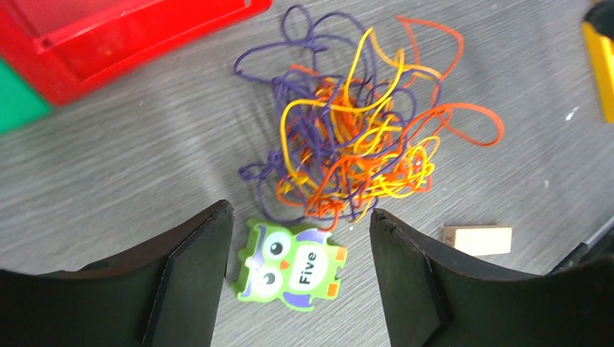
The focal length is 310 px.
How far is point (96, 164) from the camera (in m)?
0.17
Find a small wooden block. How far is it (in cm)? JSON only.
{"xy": [484, 240], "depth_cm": 27.9}
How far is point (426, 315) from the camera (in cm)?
8.2
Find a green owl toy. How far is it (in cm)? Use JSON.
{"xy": [290, 259], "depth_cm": 19.7}
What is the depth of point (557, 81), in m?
0.34
